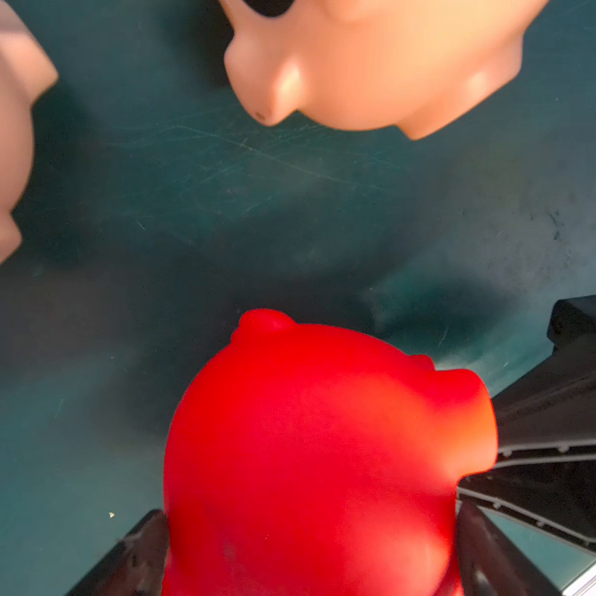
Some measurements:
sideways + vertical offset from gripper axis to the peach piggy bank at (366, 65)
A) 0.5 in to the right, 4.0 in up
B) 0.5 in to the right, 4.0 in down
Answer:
A
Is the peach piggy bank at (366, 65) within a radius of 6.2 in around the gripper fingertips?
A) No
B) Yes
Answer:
B
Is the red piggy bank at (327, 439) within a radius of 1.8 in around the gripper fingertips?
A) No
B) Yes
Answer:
B
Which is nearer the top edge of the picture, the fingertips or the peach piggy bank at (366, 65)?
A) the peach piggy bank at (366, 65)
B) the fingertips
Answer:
A
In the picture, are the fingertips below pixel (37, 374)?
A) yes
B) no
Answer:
A
